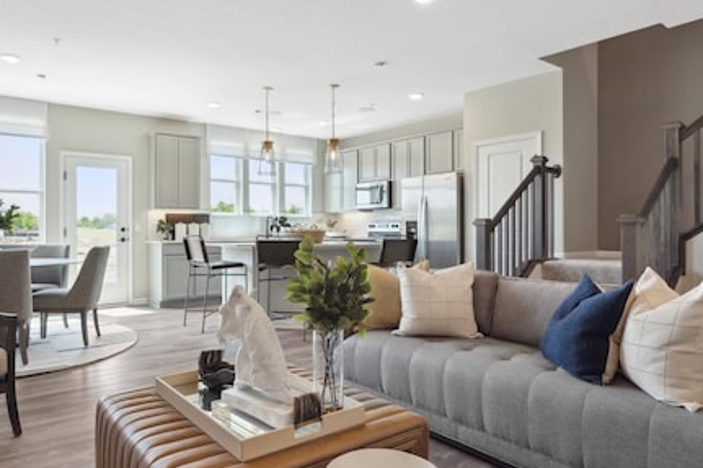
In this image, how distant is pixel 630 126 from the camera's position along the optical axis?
19.9 feet

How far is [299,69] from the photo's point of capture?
522cm

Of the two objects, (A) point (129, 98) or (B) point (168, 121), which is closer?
(A) point (129, 98)

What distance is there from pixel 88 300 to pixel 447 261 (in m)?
4.25

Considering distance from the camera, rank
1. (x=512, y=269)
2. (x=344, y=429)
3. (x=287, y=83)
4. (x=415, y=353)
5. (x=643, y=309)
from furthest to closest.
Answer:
(x=287, y=83) > (x=512, y=269) > (x=415, y=353) > (x=643, y=309) > (x=344, y=429)

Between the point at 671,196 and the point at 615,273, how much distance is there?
0.97 meters

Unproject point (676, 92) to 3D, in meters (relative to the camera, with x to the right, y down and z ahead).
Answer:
(3.42, -1.51, 5.78)

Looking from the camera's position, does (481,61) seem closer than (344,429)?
No

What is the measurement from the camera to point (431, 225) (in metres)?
6.97

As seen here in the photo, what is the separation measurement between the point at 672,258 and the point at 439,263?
2.98 m

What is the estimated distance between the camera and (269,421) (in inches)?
65.0

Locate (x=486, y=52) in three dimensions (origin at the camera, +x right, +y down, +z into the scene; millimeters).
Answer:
(1243, -1692, 4903)

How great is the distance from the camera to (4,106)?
19.6 ft

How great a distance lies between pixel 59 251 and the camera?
5.41 m

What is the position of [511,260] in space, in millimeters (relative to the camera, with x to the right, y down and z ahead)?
(1440, 235, 4862)

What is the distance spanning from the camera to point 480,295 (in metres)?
3.16

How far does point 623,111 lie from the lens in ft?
20.1

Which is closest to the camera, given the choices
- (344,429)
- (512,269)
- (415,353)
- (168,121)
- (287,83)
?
(344,429)

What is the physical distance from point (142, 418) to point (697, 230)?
4.08m

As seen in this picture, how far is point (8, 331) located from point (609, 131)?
246 inches

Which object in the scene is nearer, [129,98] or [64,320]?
[64,320]

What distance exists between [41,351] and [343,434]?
3.86 meters

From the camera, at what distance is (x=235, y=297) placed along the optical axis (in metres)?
1.78
